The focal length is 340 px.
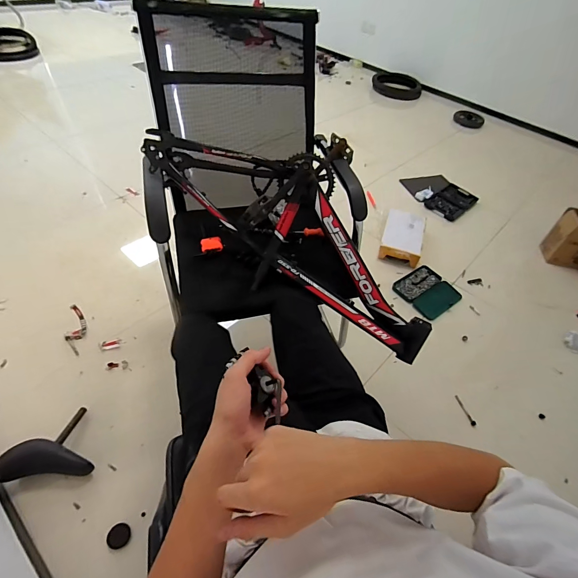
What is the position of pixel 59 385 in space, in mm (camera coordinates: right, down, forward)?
(-749, 318, 1145)

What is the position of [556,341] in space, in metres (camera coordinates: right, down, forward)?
(1.173, 0.228, 1.401)

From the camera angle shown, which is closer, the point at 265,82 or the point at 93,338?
the point at 265,82

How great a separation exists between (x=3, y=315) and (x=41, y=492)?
27.60 inches

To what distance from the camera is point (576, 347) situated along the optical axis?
1.356m

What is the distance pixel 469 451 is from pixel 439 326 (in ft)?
3.519

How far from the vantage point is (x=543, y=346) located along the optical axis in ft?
4.508

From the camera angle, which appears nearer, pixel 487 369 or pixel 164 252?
pixel 164 252

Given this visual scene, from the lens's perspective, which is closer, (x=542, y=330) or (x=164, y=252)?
(x=164, y=252)

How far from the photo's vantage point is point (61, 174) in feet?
6.386

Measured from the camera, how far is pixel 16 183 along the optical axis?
1.964 meters

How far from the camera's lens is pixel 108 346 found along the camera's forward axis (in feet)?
4.084

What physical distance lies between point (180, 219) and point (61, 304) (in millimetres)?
674

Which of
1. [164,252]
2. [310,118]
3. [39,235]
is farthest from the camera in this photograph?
[39,235]

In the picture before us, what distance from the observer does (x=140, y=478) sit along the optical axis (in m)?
0.976

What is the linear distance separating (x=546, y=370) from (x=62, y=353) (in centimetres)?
183.0

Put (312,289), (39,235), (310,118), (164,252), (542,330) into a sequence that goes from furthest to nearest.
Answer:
(39,235) → (542,330) → (310,118) → (312,289) → (164,252)

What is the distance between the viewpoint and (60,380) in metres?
1.153

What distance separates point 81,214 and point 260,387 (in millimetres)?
1792

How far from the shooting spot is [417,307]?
4.788ft

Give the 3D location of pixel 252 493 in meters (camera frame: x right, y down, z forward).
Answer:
(-0.031, 0.180, 0.291)

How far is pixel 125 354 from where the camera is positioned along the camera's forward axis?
123.4 cm

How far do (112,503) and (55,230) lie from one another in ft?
4.463
